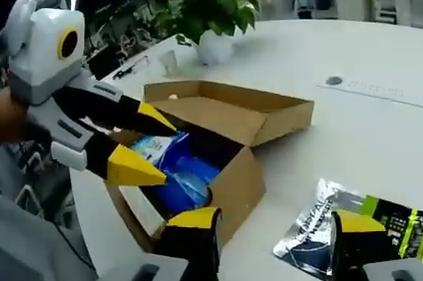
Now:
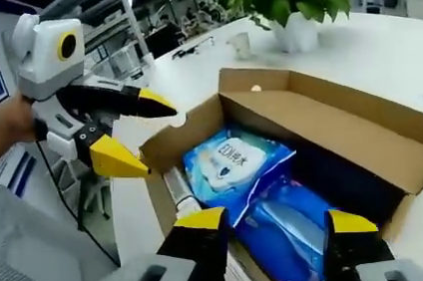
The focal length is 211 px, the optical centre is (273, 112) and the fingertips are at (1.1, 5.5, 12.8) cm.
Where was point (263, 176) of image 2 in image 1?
[166, 151]
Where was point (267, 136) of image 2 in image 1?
[177, 128]
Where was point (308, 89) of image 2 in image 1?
[213, 93]
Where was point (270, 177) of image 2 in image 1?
[173, 153]
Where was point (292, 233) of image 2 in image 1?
[187, 185]
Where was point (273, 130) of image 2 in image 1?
[180, 123]
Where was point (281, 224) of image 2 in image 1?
[180, 181]
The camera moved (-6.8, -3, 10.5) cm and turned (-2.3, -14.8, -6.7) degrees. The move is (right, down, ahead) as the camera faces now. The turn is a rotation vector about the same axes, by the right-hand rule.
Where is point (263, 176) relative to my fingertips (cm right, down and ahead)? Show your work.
Same point in image 1: (166, 151)
Lens distortion: large, but it mostly cancels out here
Corrected for the turn = (166, 151) rotated by (2.3, 14.8, 6.7) degrees = (225, 131)
Shift in y = 131 - 176 = -45 px
Pixels from centre = 131 - 112 = 19 px
Depth = (focal length * move down - pixels from centre * move ahead) / shift = (211 * (-3) - 19 * 10.5) / (-45) = (-633 - 199.5) / (-45) = -832.5 / (-45) = 18.5 cm
Right of the camera ≈ -1.0 cm
Down from the camera ≈ 5.8 cm
From the fingertips = (right, down, depth) - fingertips = (-1.0, 5.8, 18.5) - (1.1, 5.5, 12.8) = (-2.1, 0.3, 5.7) cm
Between the fingers? no
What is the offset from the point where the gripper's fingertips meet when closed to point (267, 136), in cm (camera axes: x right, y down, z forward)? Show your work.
Same point in image 1: (177, 128)
Lens distortion: too large to triangulate
Estimated depth ≈ 24.4 cm
Right of the camera = (x - centre x) * depth / focal length = (267 - 273) * 24.4 / 211 = -0.7 cm
Down from the camera = (y - centre y) * depth / focal length = (136 - 112) * 24.4 / 211 = 2.8 cm
From the fingertips = (right, down, depth) - fingertips = (-0.7, 2.8, 24.4) - (1.1, 5.5, 12.8) = (-1.8, -2.7, 11.6) cm
Between the fingers? no
